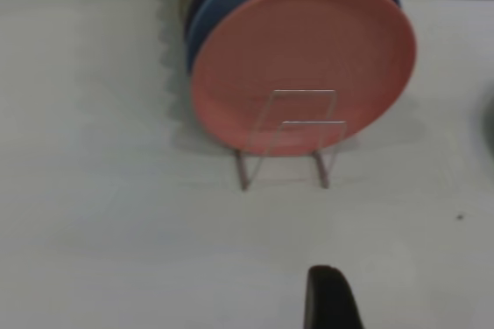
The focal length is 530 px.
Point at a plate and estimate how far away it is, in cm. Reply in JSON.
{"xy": [314, 34], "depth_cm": 44.5}
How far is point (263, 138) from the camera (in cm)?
53.3
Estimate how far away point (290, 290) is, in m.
0.473
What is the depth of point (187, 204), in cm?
50.8
